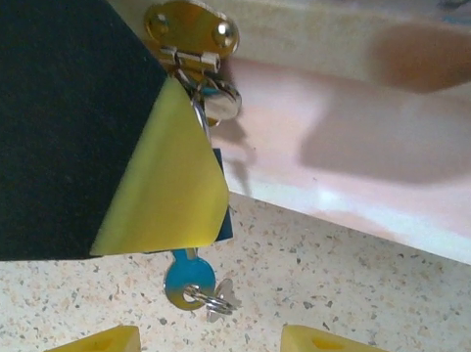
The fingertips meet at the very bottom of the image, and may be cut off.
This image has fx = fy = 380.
1. How far does the hand need to go straight ahead to be even with the padlock near column 224, row 228 (inches)? A rough figure will do. Answer in JSON.
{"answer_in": 1}
2. Robot self-check: advance 0.5 in in gripper direction; still short of the gold hasp near column 188, row 26? Answer in JSON.
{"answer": true}
3. i need the depth for the key near column 188, row 280
Give it in inches. A rough figure will do. Answer in JSON.
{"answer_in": 4}
4. I need to point straight at the gold hasp near column 188, row 26. How much left/right, how much up/down (inches)? A rough figure will do. Answer in JSON. Use signs: + is left and up.
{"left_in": 0, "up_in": 3}
5. Is the closest approach of the TCP's axis to the pink box near column 359, row 150 within 1.8 in? Answer in JSON.
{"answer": false}
